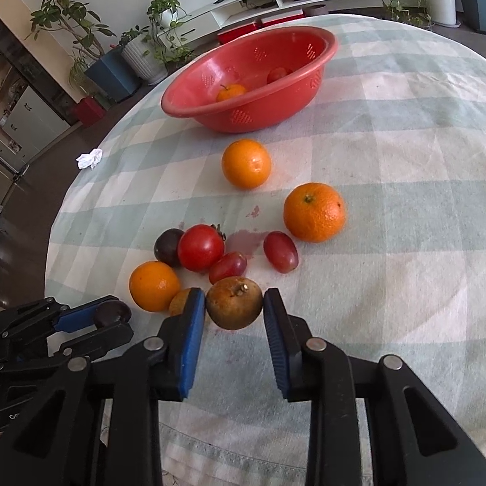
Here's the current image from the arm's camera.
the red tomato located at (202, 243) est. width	0.034 metres.
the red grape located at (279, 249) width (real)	0.018 metres.
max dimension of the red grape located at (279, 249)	0.027 metres.
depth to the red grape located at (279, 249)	0.152 metres.
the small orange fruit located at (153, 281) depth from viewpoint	0.159 metres.
